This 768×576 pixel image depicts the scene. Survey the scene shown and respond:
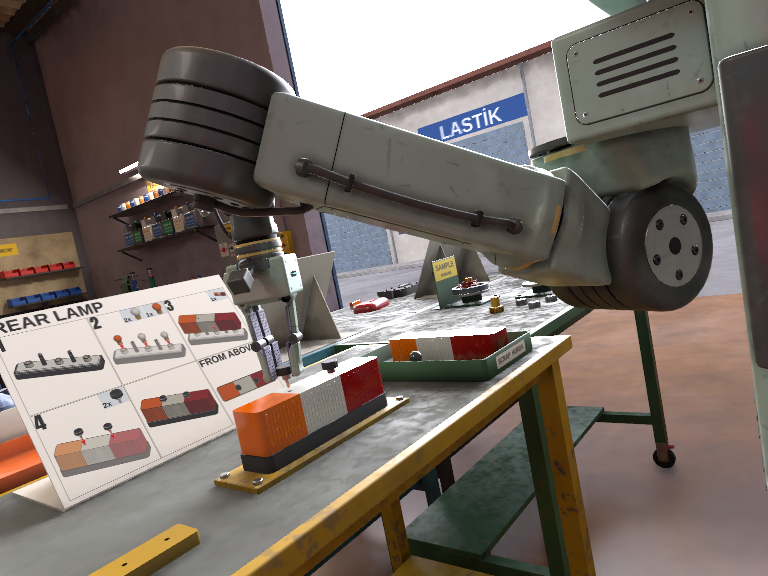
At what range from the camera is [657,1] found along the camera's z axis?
37.0 cm

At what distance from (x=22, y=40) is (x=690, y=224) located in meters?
8.820

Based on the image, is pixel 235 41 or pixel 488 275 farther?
pixel 235 41

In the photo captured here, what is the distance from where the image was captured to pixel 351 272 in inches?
828.46

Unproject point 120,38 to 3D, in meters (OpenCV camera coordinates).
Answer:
(-2.863, -2.711, 6.028)

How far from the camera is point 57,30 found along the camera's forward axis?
6.804 m

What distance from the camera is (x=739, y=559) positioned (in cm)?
158.3

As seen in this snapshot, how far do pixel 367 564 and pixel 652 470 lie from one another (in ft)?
3.820

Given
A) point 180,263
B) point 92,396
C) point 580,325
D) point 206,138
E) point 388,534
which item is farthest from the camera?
point 180,263

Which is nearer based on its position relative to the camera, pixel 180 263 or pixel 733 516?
pixel 733 516

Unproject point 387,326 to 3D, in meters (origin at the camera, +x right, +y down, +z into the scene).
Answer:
(0.011, 0.121, 1.748)

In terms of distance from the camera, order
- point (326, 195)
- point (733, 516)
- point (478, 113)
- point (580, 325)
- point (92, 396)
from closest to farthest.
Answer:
1. point (326, 195)
2. point (92, 396)
3. point (733, 516)
4. point (580, 325)
5. point (478, 113)

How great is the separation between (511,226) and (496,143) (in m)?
18.175

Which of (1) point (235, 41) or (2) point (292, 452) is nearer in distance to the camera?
(2) point (292, 452)

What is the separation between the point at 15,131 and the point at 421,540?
25.034ft

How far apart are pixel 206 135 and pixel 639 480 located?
224.0 centimetres

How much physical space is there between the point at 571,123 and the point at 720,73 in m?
0.128

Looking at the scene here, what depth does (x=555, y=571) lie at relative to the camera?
132.3cm

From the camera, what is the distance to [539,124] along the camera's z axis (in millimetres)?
16761

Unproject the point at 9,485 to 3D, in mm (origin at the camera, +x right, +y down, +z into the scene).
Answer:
(-592, 312, 877)

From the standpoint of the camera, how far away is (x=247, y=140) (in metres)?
0.362

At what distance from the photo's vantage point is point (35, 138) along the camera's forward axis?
23.149ft

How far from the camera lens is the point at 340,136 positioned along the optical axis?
378 millimetres
